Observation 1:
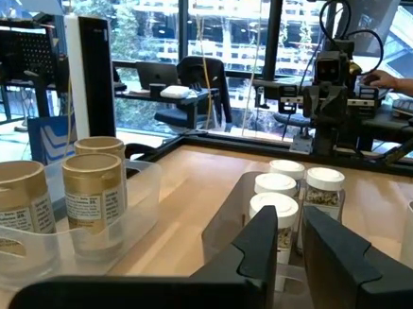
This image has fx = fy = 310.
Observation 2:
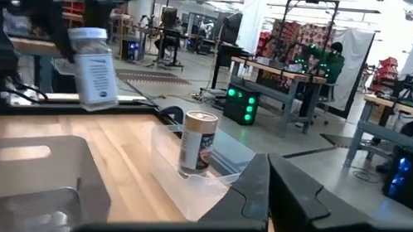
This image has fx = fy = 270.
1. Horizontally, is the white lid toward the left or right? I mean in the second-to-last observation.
right
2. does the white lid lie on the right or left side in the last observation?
left
